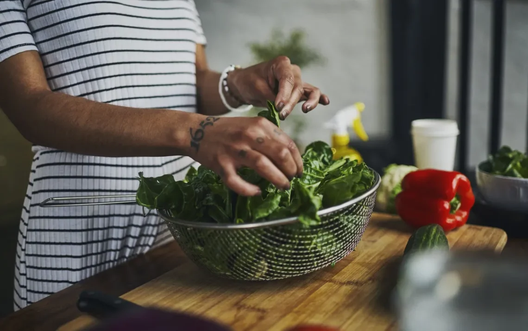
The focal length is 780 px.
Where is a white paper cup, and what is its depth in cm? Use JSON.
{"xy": [434, 143], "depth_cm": 134.8}
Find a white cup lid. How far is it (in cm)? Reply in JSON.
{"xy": [434, 127], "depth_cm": 134.8}
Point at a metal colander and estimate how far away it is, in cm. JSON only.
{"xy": [267, 240], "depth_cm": 96.6}
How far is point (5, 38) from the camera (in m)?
1.075
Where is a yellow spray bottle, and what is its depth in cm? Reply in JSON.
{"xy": [343, 131], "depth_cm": 143.5}
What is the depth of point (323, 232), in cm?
98.7
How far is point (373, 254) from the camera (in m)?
1.101
